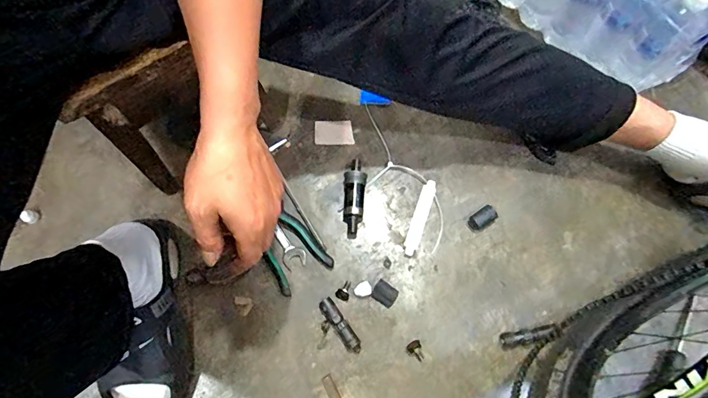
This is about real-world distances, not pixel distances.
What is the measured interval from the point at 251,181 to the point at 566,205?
0.526 metres

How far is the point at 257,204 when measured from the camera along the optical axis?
0.361 metres

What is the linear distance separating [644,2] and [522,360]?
53.0 centimetres

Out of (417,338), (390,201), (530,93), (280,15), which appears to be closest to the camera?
(280,15)

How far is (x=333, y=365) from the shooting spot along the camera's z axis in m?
0.588

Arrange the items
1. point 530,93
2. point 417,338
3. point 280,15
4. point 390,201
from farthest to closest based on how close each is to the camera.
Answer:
point 390,201, point 417,338, point 530,93, point 280,15

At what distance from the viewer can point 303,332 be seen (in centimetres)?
60.4

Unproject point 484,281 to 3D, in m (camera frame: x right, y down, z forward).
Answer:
(0.194, 0.124, 0.626)

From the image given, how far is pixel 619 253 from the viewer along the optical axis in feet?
2.096

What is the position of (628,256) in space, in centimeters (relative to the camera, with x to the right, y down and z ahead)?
(41.6, 8.7, 63.5)

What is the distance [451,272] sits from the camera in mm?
631

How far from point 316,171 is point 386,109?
0.537ft

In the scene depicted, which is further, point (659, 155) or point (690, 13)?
point (659, 155)

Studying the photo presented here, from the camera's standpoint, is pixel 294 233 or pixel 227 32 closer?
pixel 227 32

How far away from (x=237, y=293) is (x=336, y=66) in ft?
1.163

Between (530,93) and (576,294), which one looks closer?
(530,93)

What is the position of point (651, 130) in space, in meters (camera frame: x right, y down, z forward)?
(0.419, -0.097, 0.591)

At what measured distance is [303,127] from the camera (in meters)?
0.709

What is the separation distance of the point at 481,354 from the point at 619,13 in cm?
53.2

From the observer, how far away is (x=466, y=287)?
0.625 m

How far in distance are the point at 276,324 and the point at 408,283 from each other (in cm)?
20.0

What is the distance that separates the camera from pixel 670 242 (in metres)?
0.634

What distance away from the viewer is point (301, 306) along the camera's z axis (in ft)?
2.013
